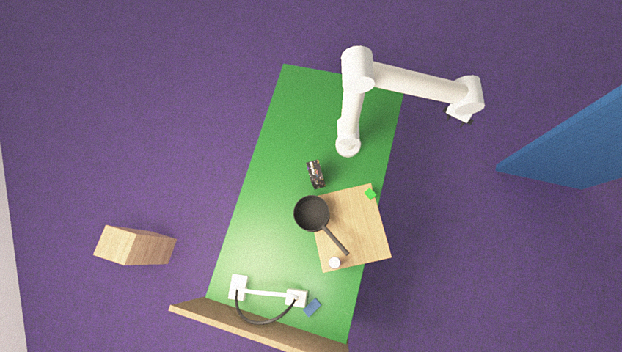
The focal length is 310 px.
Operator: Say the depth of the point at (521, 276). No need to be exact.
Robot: 2.0 m.
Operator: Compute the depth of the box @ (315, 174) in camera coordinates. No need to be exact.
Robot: 1.4 m.
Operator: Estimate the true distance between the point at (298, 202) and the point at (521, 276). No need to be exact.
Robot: 1.6 m.
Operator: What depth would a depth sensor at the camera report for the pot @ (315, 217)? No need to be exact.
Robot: 1.5 m.
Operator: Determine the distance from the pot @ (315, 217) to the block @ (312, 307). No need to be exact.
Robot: 0.4 m.
